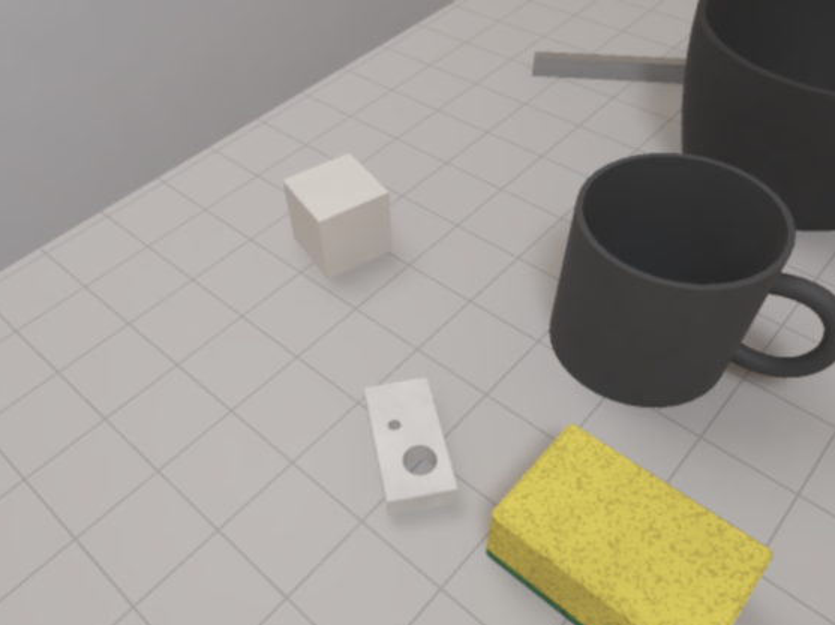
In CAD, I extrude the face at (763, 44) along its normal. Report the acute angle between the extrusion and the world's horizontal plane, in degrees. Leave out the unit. 11
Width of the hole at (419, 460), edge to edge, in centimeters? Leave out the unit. 1.6
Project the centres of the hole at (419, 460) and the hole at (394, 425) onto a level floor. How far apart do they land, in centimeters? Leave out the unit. 2.2
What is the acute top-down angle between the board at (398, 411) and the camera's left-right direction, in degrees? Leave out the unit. 78
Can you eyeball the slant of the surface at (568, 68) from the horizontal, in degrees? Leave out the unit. 90
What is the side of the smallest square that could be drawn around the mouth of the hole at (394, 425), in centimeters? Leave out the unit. 0.6
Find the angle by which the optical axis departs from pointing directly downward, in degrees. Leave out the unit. 42
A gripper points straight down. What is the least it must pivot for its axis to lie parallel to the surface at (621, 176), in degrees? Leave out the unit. 0
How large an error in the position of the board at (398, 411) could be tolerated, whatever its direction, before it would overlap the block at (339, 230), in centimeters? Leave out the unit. 9.1
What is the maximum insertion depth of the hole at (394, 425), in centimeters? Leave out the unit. 0.8
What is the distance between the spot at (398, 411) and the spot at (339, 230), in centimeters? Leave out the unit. 11.4
